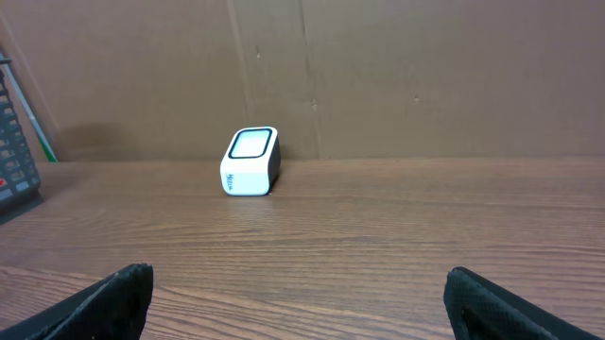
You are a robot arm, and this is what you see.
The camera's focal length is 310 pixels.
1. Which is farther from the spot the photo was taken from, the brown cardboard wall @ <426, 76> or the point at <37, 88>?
The point at <37, 88>.
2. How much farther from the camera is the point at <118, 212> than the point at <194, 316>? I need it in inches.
9.2 in.
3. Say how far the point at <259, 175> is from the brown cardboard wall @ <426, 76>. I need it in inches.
13.2 in.
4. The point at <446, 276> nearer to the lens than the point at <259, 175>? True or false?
True.
